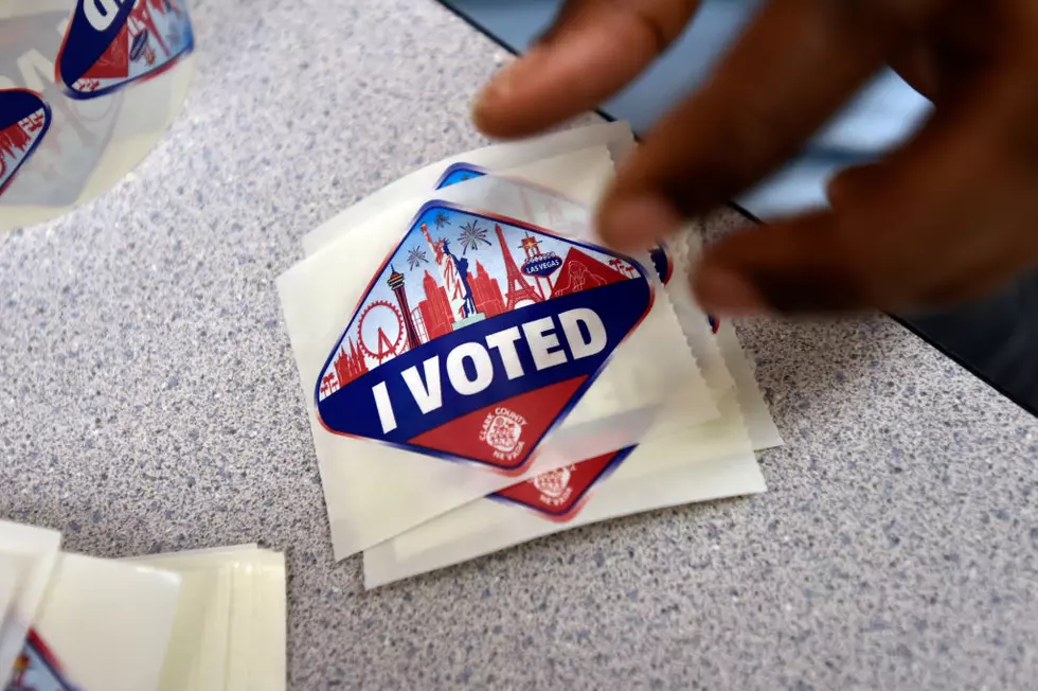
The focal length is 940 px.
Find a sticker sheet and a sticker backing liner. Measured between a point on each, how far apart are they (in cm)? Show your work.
Sticker sheet: at (491, 426), depth: about 14.2 cm
Sticker backing liner: at (425, 481), depth: about 14.2 cm
Difference in the image plane: about 1.3 cm
Depth difference = 14.2 - 14.2 = 0.0 cm
Straight-line distance = sqrt(difference in the image plane^2 + depth difference^2) = sqrt(1.3^2 + 0.0^2) = 1.3 cm
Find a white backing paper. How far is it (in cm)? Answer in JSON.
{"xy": [609, 498], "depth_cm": 13.8}
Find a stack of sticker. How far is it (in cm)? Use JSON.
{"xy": [511, 360], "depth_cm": 14.4}
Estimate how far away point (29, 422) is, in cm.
15.4
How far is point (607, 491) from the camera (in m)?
0.138
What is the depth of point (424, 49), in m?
0.176
